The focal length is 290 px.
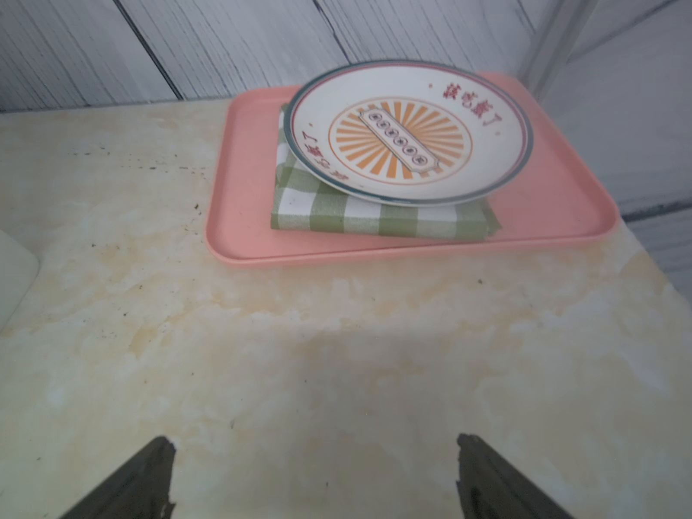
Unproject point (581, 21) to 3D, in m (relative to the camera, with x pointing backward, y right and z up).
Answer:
(-0.330, 0.236, 0.224)

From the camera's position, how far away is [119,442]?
14.2 cm

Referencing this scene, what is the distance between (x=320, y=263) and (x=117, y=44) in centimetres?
35.3

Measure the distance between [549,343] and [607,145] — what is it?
23.7 cm

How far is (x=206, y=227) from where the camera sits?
0.688ft

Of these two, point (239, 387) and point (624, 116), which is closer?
point (239, 387)

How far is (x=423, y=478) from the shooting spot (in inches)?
5.65

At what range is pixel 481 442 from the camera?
9.1cm

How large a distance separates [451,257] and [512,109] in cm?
13.0

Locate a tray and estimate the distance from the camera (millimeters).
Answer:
[240,188], 245 millimeters

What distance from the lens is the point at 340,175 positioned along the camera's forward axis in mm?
211

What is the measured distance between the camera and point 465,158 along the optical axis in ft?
0.77

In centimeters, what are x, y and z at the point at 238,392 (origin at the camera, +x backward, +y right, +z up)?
(-16.0, -6.2, -7.2)

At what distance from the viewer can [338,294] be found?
0.20 metres

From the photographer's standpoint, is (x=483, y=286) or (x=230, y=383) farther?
(x=483, y=286)

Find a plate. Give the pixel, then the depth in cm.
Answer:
[402, 134], 25.3 cm

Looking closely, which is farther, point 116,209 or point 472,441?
point 116,209

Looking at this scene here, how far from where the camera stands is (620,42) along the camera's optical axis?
1.034ft

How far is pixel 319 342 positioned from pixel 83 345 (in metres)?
0.15
